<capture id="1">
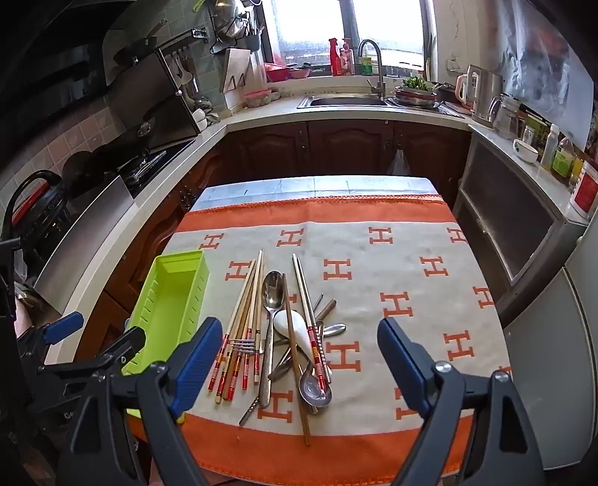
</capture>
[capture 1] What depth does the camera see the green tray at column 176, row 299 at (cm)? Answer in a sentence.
The z-distance from the camera to the green tray at column 176, row 299 is 37cm.
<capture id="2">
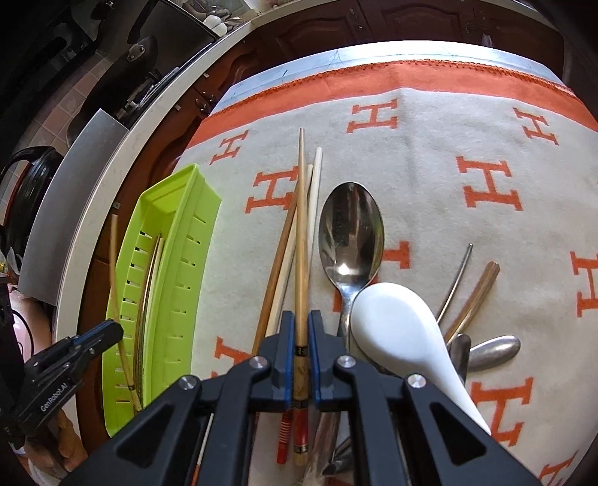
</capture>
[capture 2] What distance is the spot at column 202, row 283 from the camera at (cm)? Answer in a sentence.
The camera is separated from the spot at column 202, row 283 by 19cm.
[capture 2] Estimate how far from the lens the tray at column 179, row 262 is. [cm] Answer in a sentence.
Seen from the camera, the tray at column 179, row 262 lies at a depth of 16cm.
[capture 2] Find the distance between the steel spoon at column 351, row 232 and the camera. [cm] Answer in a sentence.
The steel spoon at column 351, row 232 lies at roughly 12cm from the camera.
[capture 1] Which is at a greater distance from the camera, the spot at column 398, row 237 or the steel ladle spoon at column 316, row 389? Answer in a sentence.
Between the spot at column 398, row 237 and the steel ladle spoon at column 316, row 389, the one lying at greater depth is the spot at column 398, row 237.
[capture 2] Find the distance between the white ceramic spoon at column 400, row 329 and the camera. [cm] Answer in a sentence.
The camera is separated from the white ceramic spoon at column 400, row 329 by 9cm.
